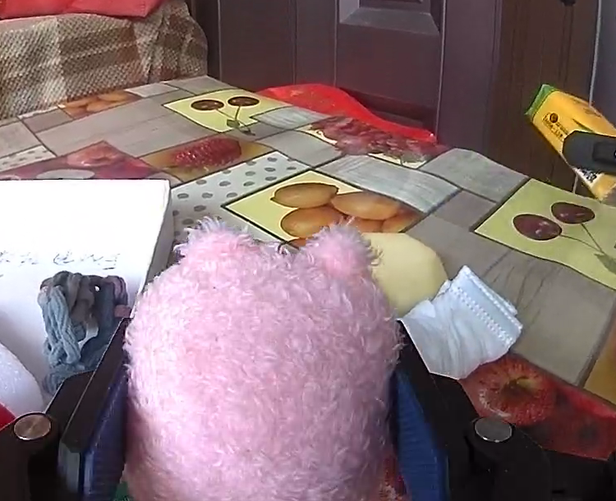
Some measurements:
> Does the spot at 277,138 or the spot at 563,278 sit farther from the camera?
The spot at 277,138.
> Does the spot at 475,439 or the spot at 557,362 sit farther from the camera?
The spot at 557,362.
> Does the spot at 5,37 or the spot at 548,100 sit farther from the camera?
The spot at 5,37.
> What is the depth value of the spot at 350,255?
110 mm.
